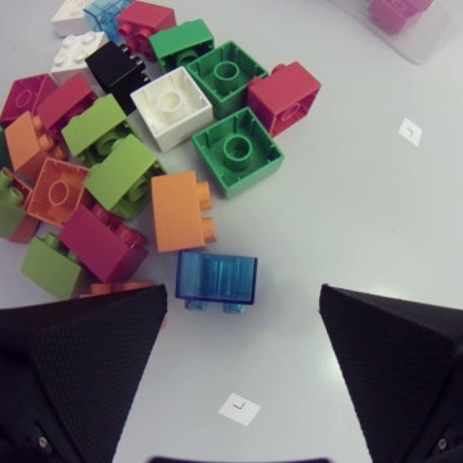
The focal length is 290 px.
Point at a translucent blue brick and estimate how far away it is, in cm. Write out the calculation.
Pixel: (216, 278)
Edge pixels: (176, 278), (255, 284)
Span in pixels = √((255 - 176)² + (284 - 278)²) = 79 px
Actual span ≈ 3.1 cm
Distance from the camera = focal length · actual span / span in pixels = 290 · 3.1 / 79 = 11.4 cm
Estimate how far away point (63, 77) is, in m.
0.144
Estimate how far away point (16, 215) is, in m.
0.111
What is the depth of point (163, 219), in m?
0.115
